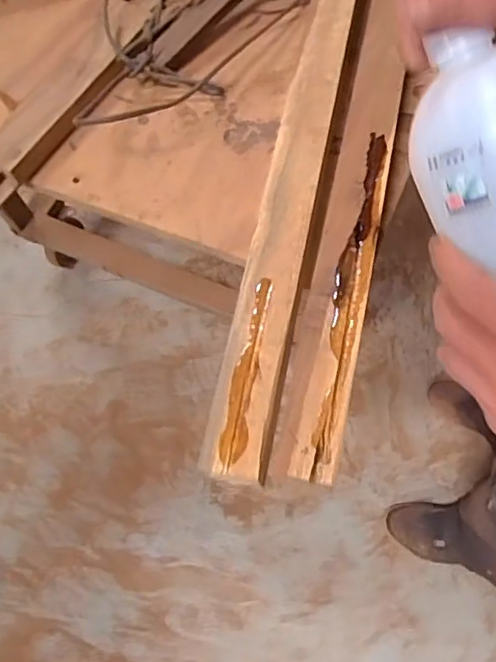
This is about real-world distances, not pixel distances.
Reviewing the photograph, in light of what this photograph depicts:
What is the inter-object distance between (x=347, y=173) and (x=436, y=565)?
0.893m

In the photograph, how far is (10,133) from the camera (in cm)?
59.0

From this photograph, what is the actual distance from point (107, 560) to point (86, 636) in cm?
13.1

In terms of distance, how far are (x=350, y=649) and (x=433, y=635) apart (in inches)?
6.16

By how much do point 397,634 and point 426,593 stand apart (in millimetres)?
92

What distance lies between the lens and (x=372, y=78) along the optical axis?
0.557 metres

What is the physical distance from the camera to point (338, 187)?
1.701 ft

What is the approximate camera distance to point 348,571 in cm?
113.6

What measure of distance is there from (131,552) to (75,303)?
1.815 ft

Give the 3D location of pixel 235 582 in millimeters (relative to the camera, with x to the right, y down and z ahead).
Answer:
(-21, 480, 1146)

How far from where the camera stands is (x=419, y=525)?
3.713 feet

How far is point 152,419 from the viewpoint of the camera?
4.132 ft

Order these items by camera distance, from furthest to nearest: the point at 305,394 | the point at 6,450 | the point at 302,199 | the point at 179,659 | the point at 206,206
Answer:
1. the point at 6,450
2. the point at 179,659
3. the point at 206,206
4. the point at 302,199
5. the point at 305,394

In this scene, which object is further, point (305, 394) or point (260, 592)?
point (260, 592)

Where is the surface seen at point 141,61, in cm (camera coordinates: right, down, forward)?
(-11.3, -28.7, 61.4)

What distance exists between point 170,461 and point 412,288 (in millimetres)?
649

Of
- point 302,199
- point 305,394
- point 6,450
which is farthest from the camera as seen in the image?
point 6,450

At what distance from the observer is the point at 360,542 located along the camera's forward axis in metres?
1.154

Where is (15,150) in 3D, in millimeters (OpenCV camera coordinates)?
(-228, -178, 579)

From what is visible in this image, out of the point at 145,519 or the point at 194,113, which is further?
the point at 145,519

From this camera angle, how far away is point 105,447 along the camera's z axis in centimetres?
124.4

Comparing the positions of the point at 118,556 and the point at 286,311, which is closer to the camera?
the point at 286,311

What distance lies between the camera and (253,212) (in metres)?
0.567
